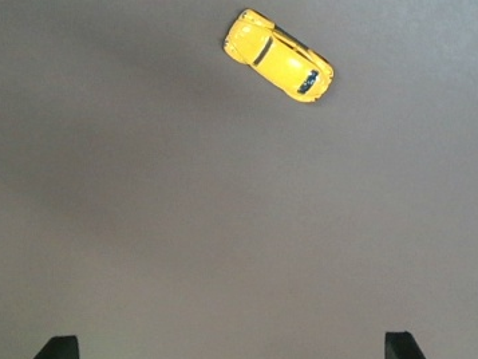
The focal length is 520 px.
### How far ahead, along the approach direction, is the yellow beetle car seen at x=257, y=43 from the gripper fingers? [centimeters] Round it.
32 cm.

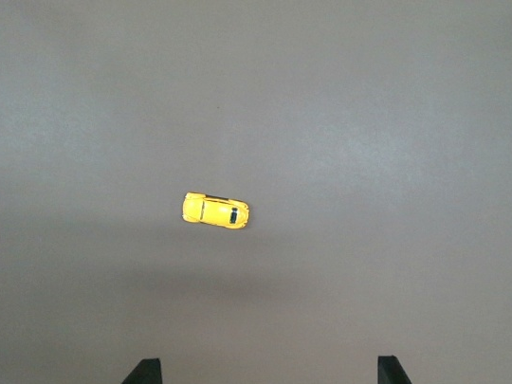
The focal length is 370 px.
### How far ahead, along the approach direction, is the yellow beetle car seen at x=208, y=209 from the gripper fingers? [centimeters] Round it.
41 cm.

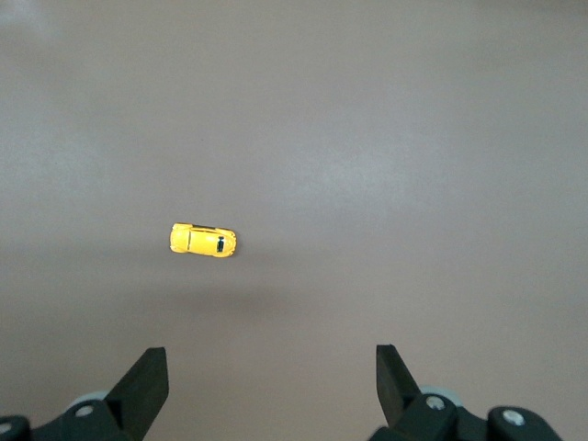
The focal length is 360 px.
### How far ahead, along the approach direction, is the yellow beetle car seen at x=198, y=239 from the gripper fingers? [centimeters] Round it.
39 cm.

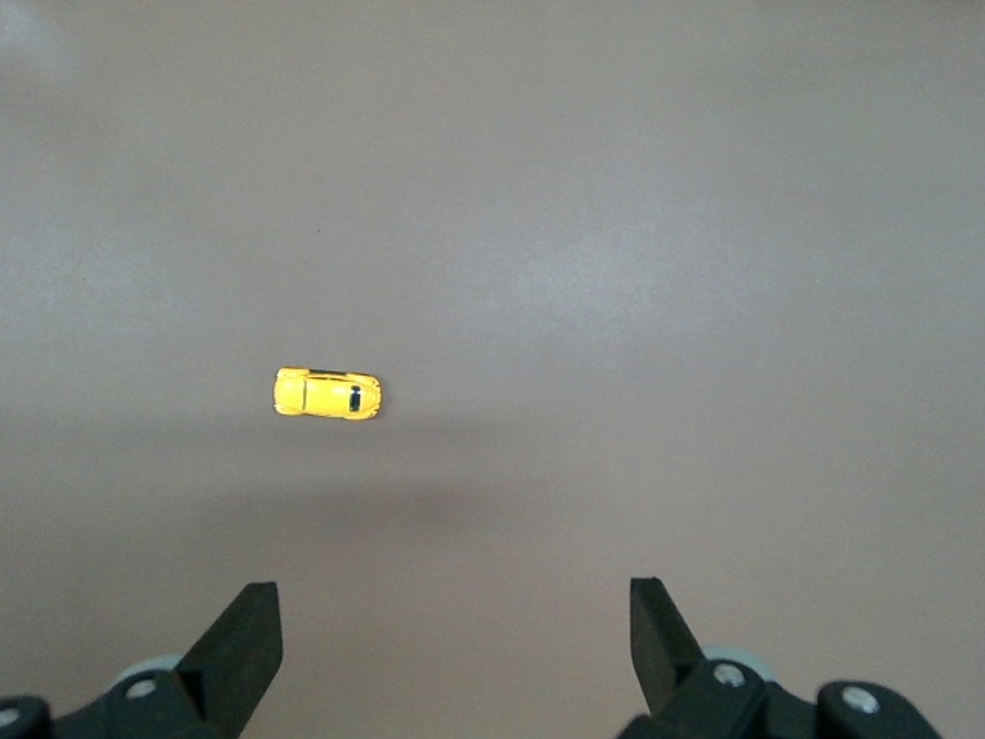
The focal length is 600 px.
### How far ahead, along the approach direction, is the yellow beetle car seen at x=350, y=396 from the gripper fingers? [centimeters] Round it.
42 cm.

